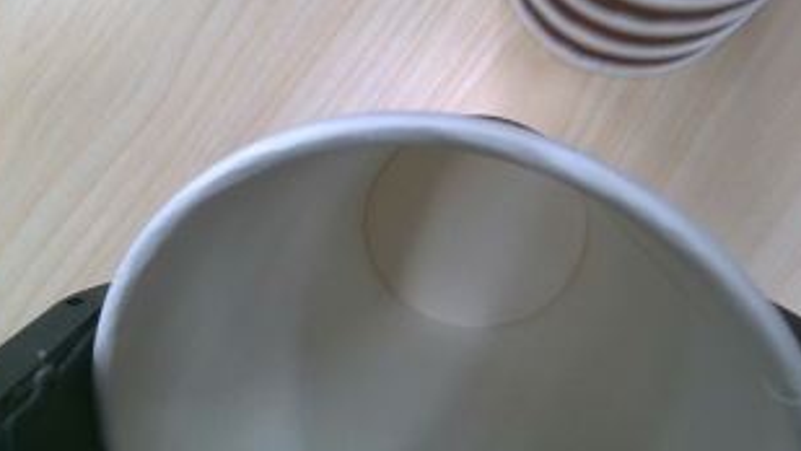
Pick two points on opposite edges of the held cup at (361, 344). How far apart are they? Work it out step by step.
Real size ≈ 7.6 cm
Edges: (97, 344), (797, 344)
Size in pixels = 797 − 97 = 700 px
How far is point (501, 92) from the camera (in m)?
0.201
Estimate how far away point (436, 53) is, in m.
0.205
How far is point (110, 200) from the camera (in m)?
0.210
